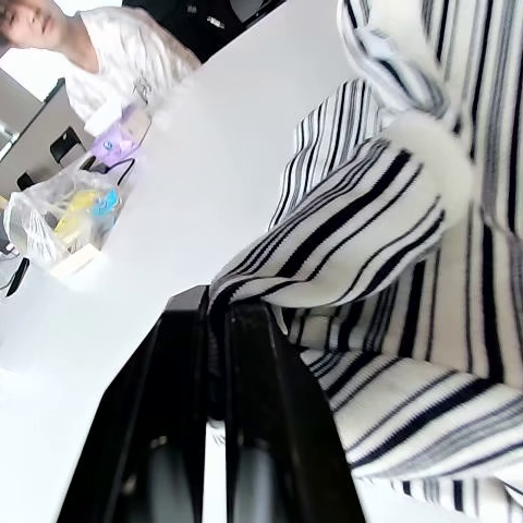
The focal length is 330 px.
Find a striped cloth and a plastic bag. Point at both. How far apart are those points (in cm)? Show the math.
Striped cloth: at (371, 280), depth: about 10.4 cm
Plastic bag: at (65, 213), depth: about 55.8 cm
Offset in the image plane: about 33.7 cm
Depth offset = 55.8 - 10.4 = 45.4 cm
Straight-line distance = sqrt(offset in the image plane^2 + depth offset^2) = sqrt(33.7^2 + 45.4^2) = 56.5 cm
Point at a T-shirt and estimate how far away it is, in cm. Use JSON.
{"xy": [143, 60], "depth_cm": 89.1}
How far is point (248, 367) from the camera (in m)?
0.064
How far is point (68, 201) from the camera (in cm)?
57.9
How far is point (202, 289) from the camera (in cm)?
9.0
